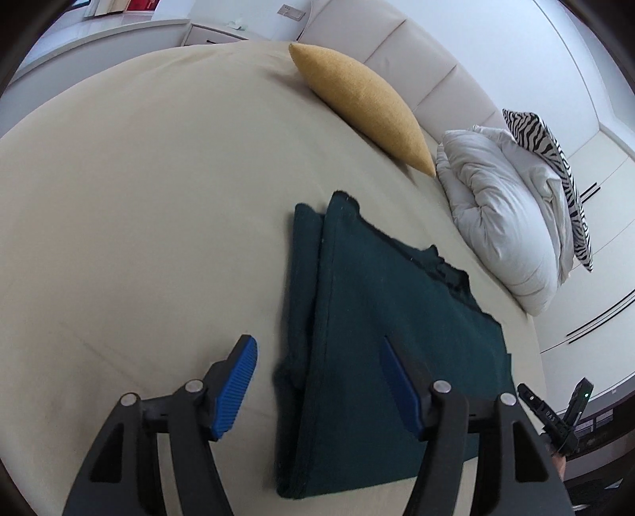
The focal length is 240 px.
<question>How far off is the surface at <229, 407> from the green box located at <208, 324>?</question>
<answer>There isn't a green box in this view.</answer>
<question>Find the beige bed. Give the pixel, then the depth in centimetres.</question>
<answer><139, 199>, 13.2 cm</answer>
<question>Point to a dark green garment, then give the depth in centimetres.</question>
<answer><370, 291>, 22.2 cm</answer>
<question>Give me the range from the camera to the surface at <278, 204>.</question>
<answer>Roughly 21.1 cm from the viewpoint.</answer>
